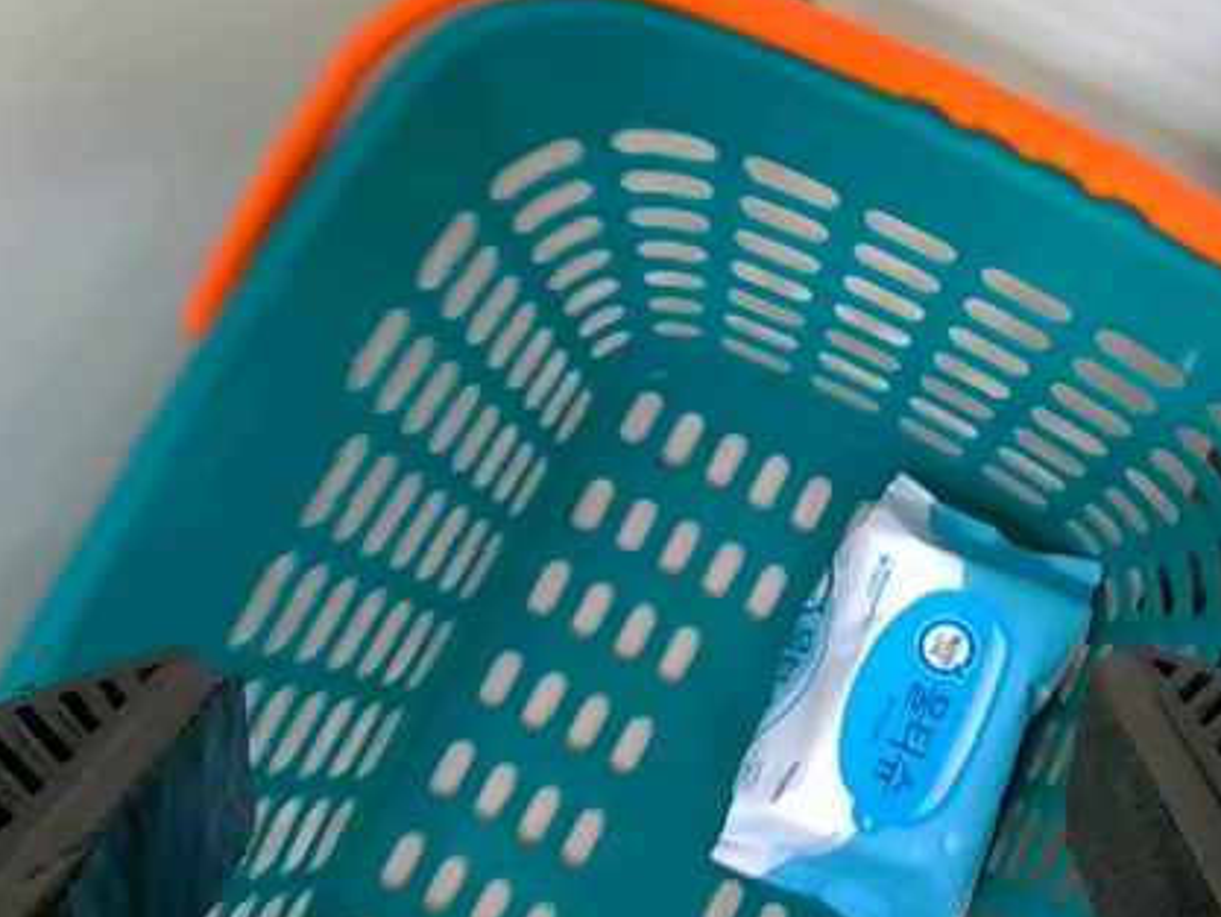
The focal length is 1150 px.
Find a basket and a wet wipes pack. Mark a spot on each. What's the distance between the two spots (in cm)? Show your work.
Basket: at (566, 71), depth ≈ 25.9 cm
Wet wipes pack: at (900, 719), depth ≈ 36.6 cm
Offset in the image plane ≈ 18.4 cm
Depth offset = 36.6 − 25.9 = 10.7 cm
Distance = √(offset in the image plane² + depth offset²) = √(18.4² + 10.7²) = 21.3 cm
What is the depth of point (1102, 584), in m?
0.385
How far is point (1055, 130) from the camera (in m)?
0.247
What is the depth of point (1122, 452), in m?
0.336
